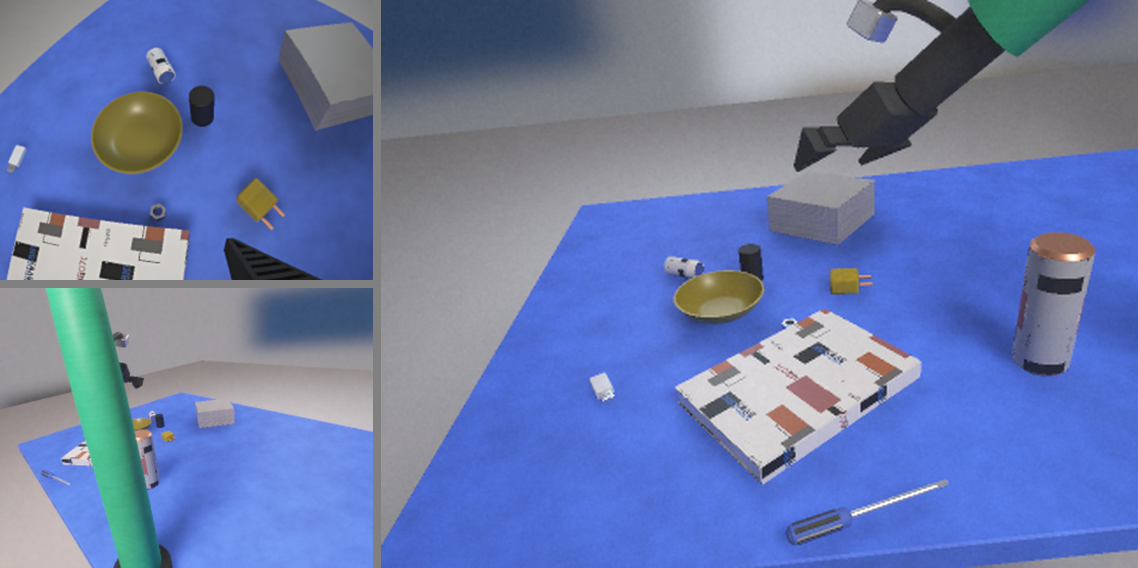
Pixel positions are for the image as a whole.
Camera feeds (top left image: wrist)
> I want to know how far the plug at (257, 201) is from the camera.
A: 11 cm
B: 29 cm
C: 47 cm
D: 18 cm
B: 29 cm
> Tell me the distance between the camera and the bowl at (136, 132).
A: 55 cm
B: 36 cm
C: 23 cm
B: 36 cm
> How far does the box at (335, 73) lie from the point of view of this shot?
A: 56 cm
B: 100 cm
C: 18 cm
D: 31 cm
D: 31 cm
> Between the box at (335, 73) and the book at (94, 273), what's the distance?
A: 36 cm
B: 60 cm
A: 36 cm
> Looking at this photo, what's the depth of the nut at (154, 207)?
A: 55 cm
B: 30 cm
B: 30 cm
